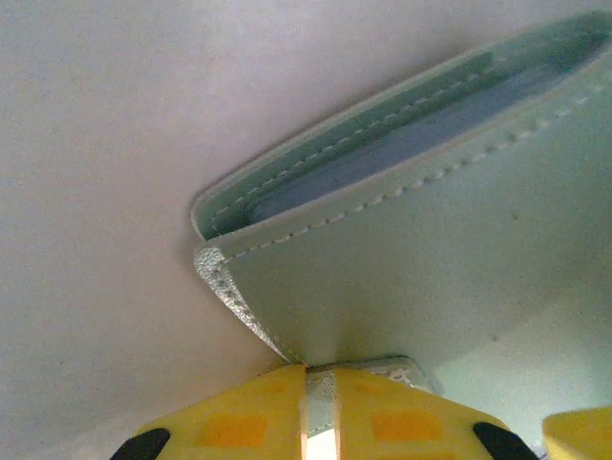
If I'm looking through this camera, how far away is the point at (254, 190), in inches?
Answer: Approx. 2.7in
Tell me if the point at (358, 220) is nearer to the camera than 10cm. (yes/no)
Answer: Yes
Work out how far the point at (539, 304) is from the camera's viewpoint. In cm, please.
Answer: Approx. 9.1cm
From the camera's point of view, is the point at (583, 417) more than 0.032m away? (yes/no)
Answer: Yes
